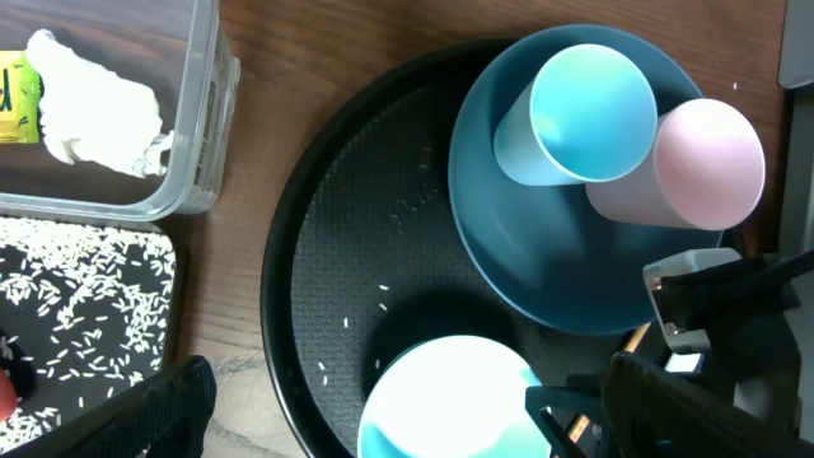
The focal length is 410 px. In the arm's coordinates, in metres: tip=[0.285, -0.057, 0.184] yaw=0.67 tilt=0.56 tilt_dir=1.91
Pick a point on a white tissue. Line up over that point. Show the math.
White tissue: pixel (99, 121)
Going straight down, the gripper lands at: (352, 297)
Error right in the image: about -0.147 m
Error up in the image: about 0.103 m
Image right, in the arm's axes = (cos(yaw), sin(yaw)) = (cos(0.67), sin(0.67)) = (0.784, 0.621)
Image up, in the arm's axes = (-sin(yaw), cos(yaw)) = (-0.621, 0.784)
Move = error right * image right + error up * image up = -0.147 * (0.784, 0.621) + 0.103 * (-0.621, 0.784) = (-0.179, -0.011) m
Target = tip + move = (0.285, -0.057) + (-0.179, -0.011) = (0.106, -0.068) m
Length of the move = sqrt((-0.179)^2 + (-0.011)^2) = 0.179 m
Already lined up (within 0.02 m)? 0.179 >= 0.02, so no
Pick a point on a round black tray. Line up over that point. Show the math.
Round black tray: pixel (365, 249)
Going straight down, the gripper lands at: (352, 297)
Error right in the image: about 0.009 m
Error up in the image: about 0.032 m
Image right, in the arm's axes = (cos(yaw), sin(yaw)) = (cos(0.67), sin(0.67)) = (0.784, 0.621)
Image up, in the arm's axes = (-sin(yaw), cos(yaw)) = (-0.621, 0.784)
Move = error right * image right + error up * image up = 0.009 * (0.784, 0.621) + 0.032 * (-0.621, 0.784) = (-0.013, 0.031) m
Target = tip + move = (0.285, -0.057) + (-0.013, 0.031) = (0.272, -0.026) m
Length of the move = sqrt((-0.013)^2 + 0.031^2) = 0.034 m
Already lined up (within 0.02 m)? 0.034 >= 0.02, so no
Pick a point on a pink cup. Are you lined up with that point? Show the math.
Pink cup: pixel (693, 188)
Going straight down, the gripper lands at: (352, 297)
Error right in the image: about 0.187 m
Error up in the image: about 0.069 m
Image right, in the arm's axes = (cos(yaw), sin(yaw)) = (cos(0.67), sin(0.67)) = (0.784, 0.621)
Image up, in the arm's axes = (-sin(yaw), cos(yaw)) = (-0.621, 0.784)
Move = error right * image right + error up * image up = 0.187 * (0.784, 0.621) + 0.069 * (-0.621, 0.784) = (0.104, 0.170) m
Target = tip + move = (0.285, -0.057) + (0.104, 0.170) = (0.389, 0.113) m
Length of the move = sqrt(0.104^2 + 0.170^2) = 0.199 m
Lined up (within 0.02 m)? 0.199 >= 0.02, so no
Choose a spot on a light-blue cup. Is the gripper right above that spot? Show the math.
Light-blue cup: pixel (575, 135)
Going straight down, the gripper lands at: (352, 297)
Error right in the image: about 0.142 m
Error up in the image: about 0.110 m
Image right, in the arm's axes = (cos(yaw), sin(yaw)) = (cos(0.67), sin(0.67)) = (0.784, 0.621)
Image up, in the arm's axes = (-sin(yaw), cos(yaw)) = (-0.621, 0.784)
Move = error right * image right + error up * image up = 0.142 * (0.784, 0.621) + 0.110 * (-0.621, 0.784) = (0.043, 0.174) m
Target = tip + move = (0.285, -0.057) + (0.043, 0.174) = (0.328, 0.117) m
Length of the move = sqrt(0.043^2 + 0.174^2) = 0.179 m
Lined up (within 0.02 m)? 0.179 >= 0.02, so no
